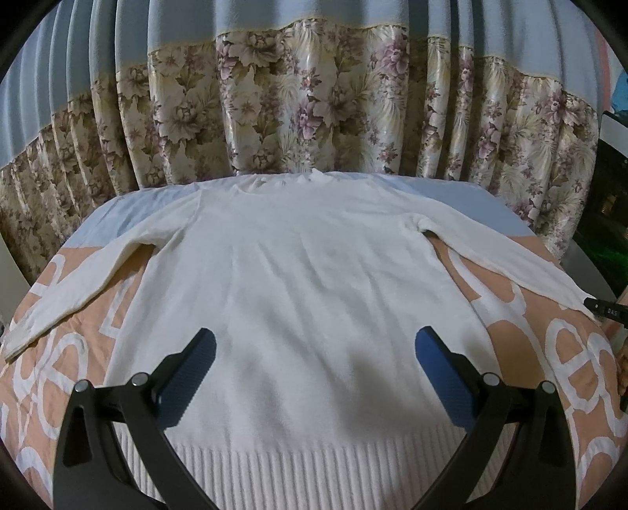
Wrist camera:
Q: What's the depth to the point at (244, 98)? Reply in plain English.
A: Somewhere near 54.7 cm.
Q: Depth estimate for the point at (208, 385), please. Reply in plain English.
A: Maybe 16.5 cm.
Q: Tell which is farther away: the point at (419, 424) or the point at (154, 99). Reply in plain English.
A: It would be the point at (154, 99).
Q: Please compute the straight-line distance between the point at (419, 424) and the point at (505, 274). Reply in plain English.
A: They're about 24.3 cm apart.
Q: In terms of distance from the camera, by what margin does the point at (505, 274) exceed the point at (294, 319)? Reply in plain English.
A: That's about 3.8 cm.
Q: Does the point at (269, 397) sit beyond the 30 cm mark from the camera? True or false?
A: False.
